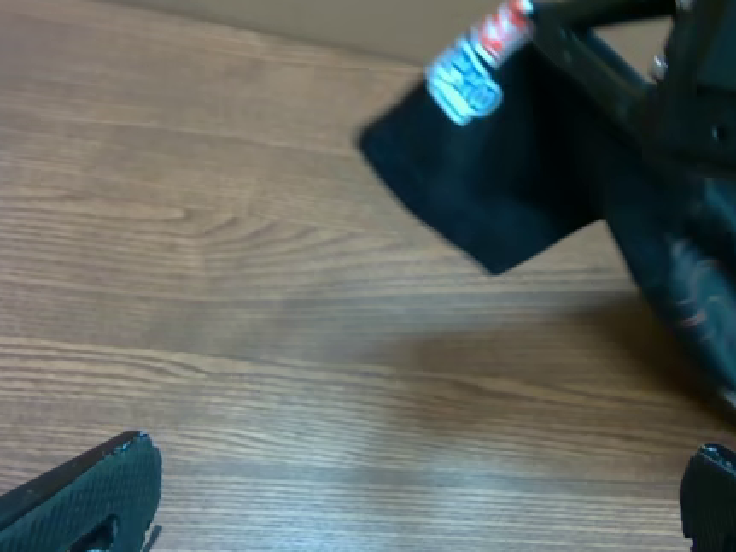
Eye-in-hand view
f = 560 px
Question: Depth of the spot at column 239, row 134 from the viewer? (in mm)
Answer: approximately 507 mm

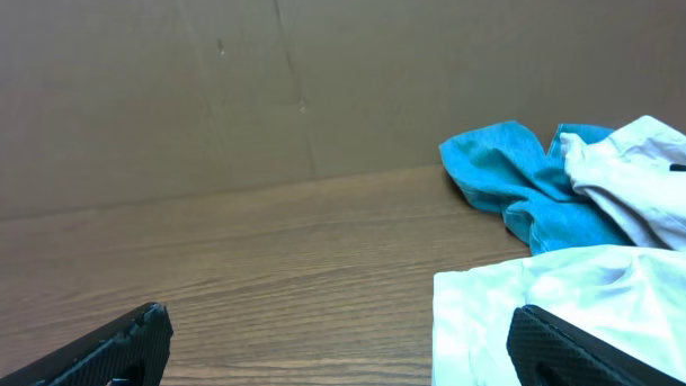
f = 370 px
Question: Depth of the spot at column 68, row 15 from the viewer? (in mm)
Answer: approximately 546 mm

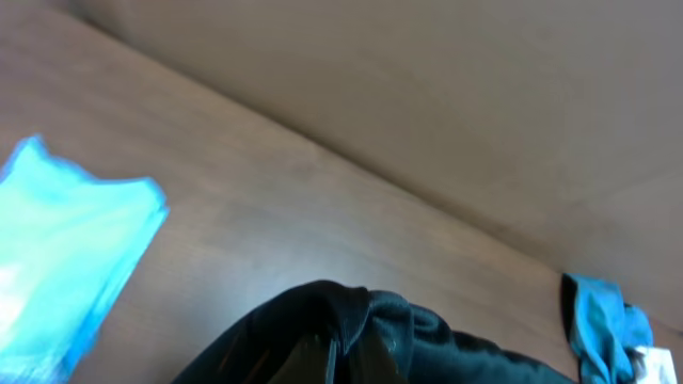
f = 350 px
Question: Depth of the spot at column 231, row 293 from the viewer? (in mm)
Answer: approximately 502 mm

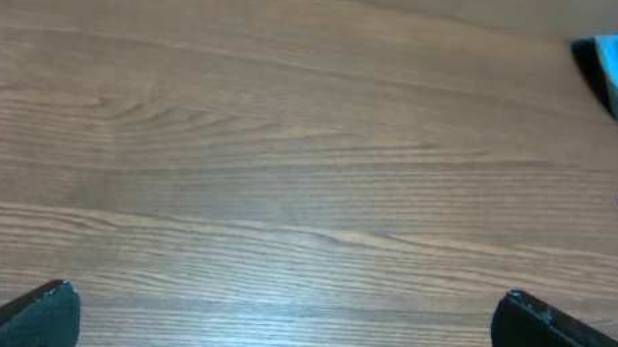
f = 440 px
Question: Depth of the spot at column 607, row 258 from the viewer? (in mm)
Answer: approximately 504 mm

